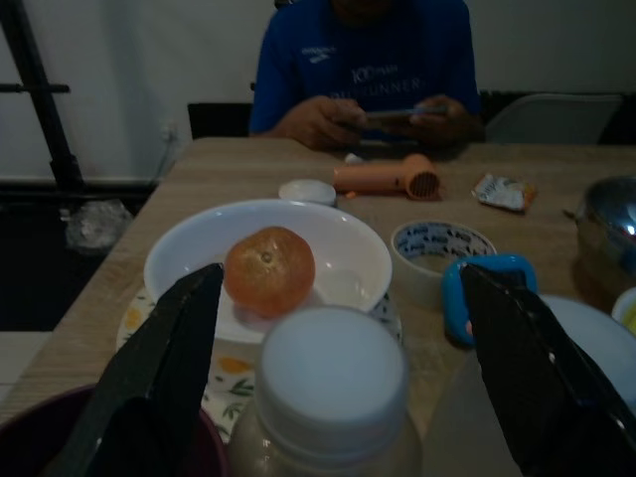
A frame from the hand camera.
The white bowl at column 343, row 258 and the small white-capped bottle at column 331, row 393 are 8.4 in apart.
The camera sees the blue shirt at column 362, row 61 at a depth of 29.4 in.
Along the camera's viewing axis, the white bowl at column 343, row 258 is 12.0 in out.
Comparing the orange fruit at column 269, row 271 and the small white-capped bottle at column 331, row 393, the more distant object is the orange fruit.
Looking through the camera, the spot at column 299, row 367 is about 3.9 in away.
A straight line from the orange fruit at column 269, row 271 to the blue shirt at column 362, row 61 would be 24.2 in long.
